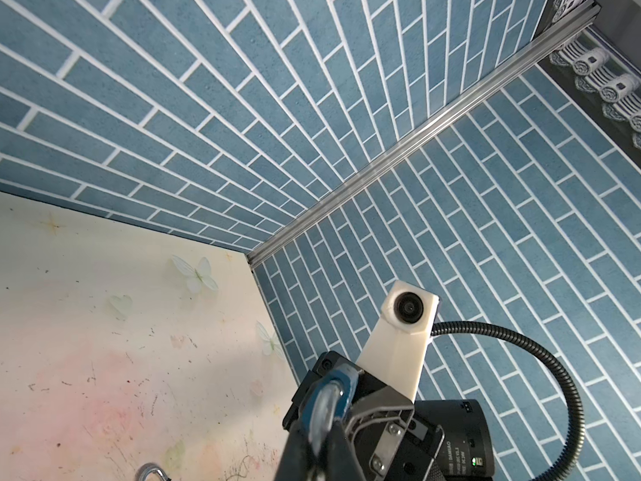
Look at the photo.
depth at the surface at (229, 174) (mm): 557
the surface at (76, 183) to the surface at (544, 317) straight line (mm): 869
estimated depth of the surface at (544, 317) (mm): 597
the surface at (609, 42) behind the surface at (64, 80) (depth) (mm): 325
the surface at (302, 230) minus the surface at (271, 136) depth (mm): 312
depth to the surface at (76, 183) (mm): 420
